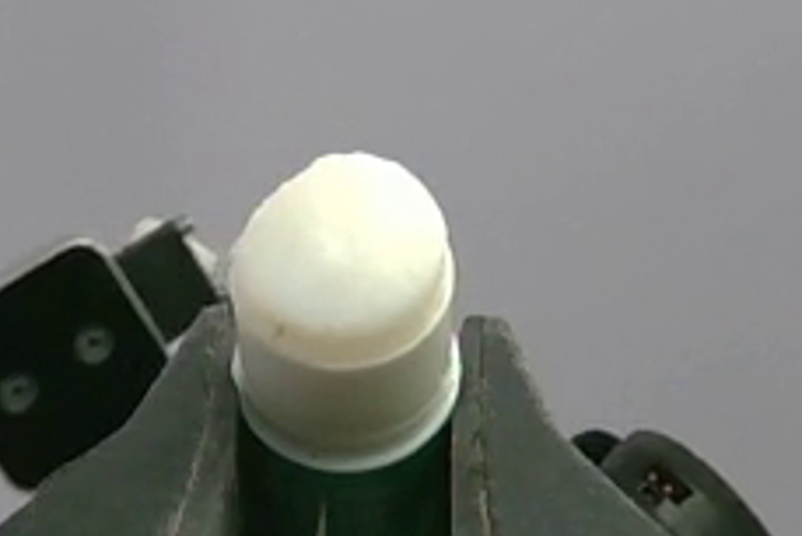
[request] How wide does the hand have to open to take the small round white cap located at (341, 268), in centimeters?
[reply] 1.7 centimeters
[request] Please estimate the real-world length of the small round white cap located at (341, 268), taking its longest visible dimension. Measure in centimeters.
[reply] 2.6 centimeters
